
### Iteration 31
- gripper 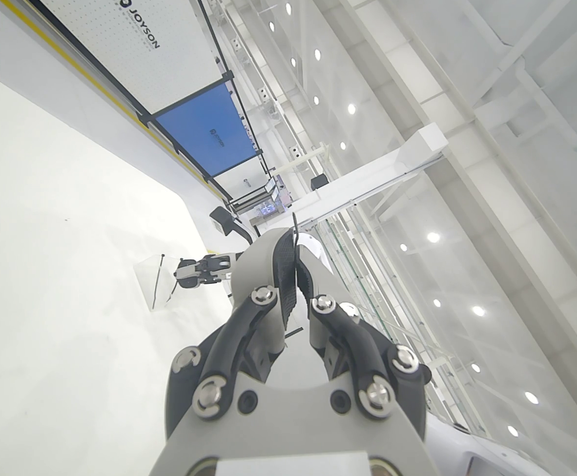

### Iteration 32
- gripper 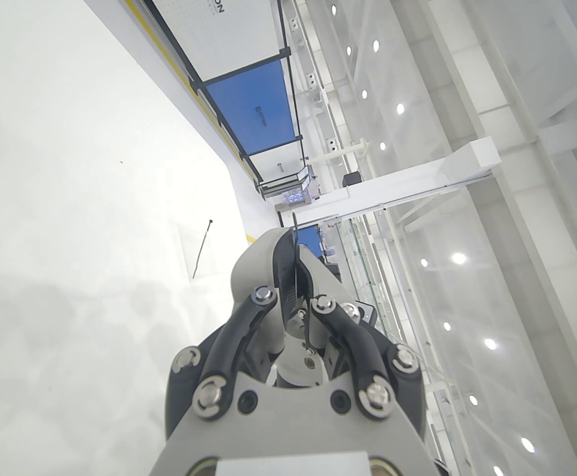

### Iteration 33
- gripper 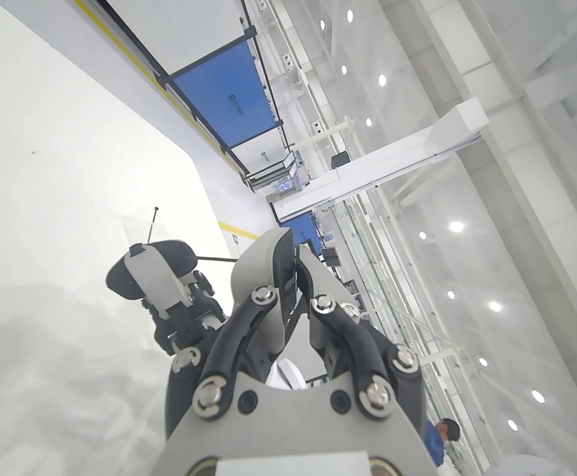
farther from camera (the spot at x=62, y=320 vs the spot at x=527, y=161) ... The spot at x=527, y=161
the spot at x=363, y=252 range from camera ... 5.60 m
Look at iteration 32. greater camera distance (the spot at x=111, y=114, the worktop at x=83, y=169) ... The spot at x=111, y=114
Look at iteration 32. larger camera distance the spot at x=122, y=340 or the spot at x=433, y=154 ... The spot at x=433, y=154
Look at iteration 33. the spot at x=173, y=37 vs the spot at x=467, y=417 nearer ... The spot at x=173, y=37
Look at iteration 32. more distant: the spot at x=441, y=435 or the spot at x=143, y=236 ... The spot at x=441, y=435
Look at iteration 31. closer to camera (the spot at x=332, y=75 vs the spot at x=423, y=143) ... The spot at x=423, y=143
